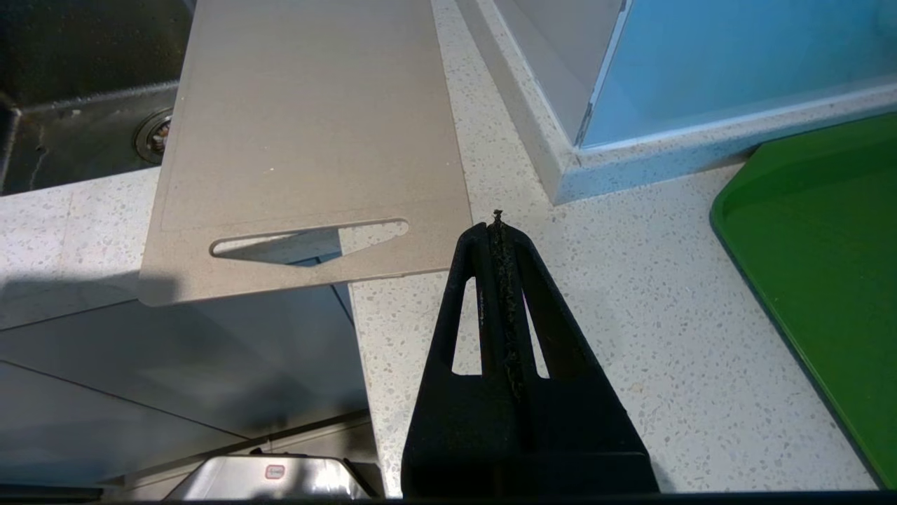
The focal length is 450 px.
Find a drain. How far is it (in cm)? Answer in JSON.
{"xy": [151, 137], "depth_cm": 67.3}
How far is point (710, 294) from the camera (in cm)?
32.8
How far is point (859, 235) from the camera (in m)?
0.348
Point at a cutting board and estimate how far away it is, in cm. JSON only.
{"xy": [312, 142], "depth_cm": 40.0}
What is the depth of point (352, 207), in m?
0.369
